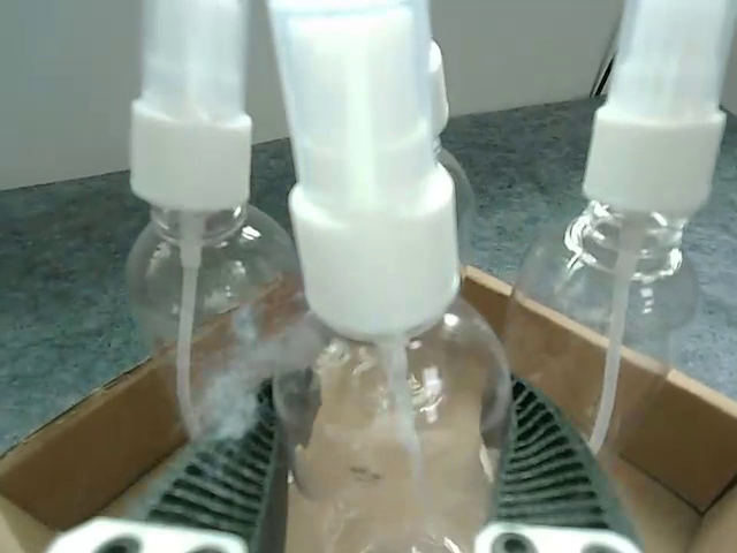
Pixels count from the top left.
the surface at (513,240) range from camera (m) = 0.270
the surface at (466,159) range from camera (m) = 0.329
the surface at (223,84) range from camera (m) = 0.096
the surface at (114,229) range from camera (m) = 0.272
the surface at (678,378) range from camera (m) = 0.155
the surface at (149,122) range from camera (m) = 0.096
